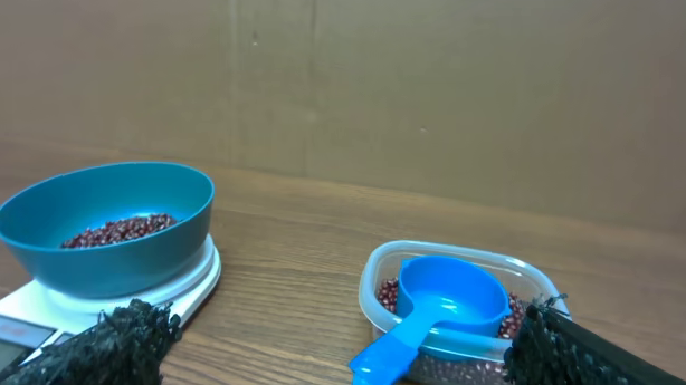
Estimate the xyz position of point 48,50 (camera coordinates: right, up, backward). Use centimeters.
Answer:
(-54.2, 26.2, -66.3)

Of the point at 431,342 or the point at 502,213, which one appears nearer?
the point at 431,342

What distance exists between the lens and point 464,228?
1.744ft

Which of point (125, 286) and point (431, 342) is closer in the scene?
point (431, 342)

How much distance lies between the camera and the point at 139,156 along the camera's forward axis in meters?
0.690

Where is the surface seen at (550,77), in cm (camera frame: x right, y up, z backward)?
(30.3, 16.8, -52.1)

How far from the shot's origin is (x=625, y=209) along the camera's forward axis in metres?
0.571

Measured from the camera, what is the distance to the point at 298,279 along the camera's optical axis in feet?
1.307

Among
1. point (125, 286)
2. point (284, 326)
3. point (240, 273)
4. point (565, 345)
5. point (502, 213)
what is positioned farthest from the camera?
point (502, 213)

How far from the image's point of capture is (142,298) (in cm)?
30.3

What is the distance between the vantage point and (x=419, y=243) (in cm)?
34.3

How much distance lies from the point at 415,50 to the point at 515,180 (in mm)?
265

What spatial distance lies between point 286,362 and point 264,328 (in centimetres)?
4.3

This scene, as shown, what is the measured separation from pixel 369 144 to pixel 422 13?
214 mm

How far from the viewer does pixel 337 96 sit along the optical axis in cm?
59.4

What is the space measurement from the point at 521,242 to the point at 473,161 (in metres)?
0.153

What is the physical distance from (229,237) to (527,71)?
1.580 ft

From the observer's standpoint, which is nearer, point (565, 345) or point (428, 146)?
point (565, 345)

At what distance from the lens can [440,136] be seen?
0.586 m

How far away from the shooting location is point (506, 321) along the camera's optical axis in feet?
0.983

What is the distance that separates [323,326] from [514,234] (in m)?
0.332

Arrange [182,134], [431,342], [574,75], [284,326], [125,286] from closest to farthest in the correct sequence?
1. [431,342]
2. [125,286]
3. [284,326]
4. [574,75]
5. [182,134]

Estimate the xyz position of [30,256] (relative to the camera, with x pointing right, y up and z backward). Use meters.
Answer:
(-0.220, -0.045, -0.255)
